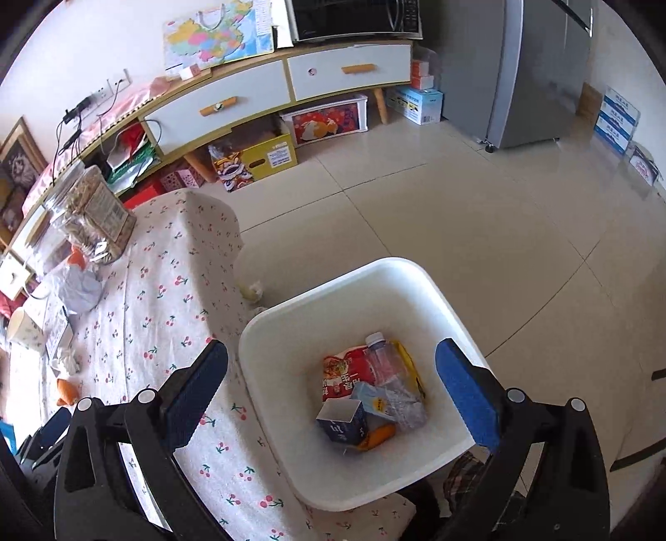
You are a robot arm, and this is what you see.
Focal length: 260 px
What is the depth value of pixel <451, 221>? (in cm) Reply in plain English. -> Pixel <451, 221> is at a depth of 64.0 centimeters.
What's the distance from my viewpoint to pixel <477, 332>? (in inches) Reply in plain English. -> Relative to the camera, pixel <477, 332> sits at a depth of 18.8 inches.
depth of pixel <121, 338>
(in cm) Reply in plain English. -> In camera coordinates, pixel <121, 338> has a depth of 20.8 centimeters.
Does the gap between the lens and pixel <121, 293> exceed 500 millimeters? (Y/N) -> N
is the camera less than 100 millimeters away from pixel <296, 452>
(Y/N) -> N
